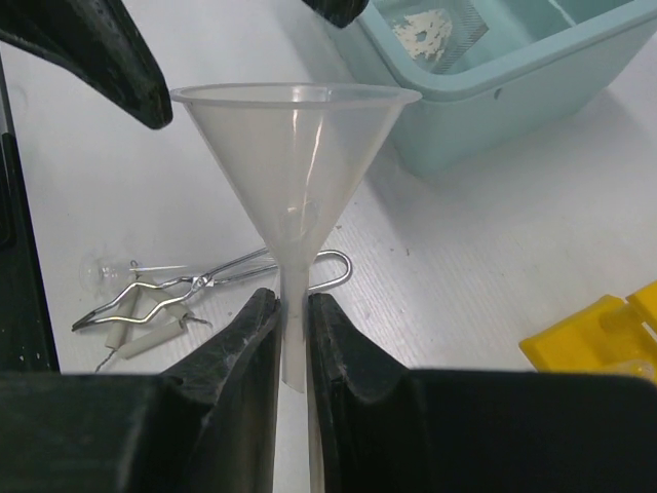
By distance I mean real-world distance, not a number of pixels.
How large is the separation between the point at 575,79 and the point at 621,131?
0.113m

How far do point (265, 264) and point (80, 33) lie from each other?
294 millimetres

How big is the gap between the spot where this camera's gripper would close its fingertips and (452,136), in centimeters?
21.3

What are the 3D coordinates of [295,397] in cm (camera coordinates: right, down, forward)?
(-2.5, 11.4, 33.2)

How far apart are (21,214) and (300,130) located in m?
0.435

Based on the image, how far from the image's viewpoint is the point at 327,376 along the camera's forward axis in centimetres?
7.9

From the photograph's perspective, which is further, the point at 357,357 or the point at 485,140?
the point at 485,140

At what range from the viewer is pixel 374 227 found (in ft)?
1.234

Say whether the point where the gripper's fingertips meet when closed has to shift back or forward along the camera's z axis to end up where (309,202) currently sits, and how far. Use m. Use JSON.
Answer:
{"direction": "back", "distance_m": 0.050}

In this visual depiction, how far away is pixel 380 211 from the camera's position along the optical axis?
0.381 metres

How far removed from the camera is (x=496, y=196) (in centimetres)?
37.7

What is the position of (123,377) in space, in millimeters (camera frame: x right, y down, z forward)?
(-15, 10, 32)

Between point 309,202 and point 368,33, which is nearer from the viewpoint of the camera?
point 309,202

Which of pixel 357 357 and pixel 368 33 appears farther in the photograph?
pixel 368 33

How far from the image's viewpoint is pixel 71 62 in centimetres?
9.2

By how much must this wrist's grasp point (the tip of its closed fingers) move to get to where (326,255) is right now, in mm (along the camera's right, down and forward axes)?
(10, -10, 221)

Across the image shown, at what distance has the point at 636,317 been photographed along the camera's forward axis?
299 mm

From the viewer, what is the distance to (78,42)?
0.085 metres

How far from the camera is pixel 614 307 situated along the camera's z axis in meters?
0.320

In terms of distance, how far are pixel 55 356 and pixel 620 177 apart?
49.5cm

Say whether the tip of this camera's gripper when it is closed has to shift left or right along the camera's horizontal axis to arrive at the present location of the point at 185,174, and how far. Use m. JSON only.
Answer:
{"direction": "left", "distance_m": 0.124}

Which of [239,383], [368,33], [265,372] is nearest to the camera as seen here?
[239,383]

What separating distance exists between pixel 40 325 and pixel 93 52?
0.363 metres

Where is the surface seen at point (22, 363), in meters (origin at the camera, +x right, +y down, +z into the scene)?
(-0.257, 0.098, 0.354)

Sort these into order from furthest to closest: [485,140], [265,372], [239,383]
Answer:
[485,140] > [265,372] > [239,383]

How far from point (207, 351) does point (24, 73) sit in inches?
21.72

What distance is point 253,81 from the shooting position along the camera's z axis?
1.490ft
